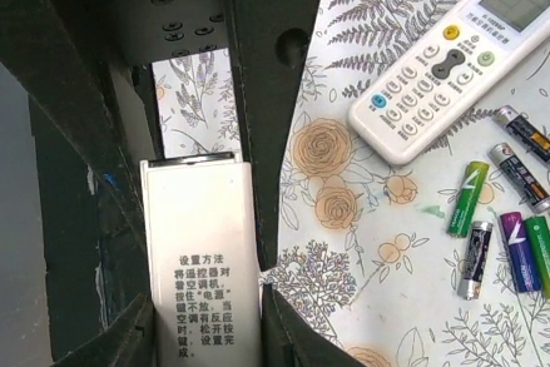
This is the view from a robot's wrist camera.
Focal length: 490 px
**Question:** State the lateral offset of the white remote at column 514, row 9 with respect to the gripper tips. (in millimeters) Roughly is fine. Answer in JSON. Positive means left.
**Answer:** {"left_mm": -161}

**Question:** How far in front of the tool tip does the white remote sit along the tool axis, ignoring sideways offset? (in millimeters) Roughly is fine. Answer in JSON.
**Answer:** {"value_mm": 182}

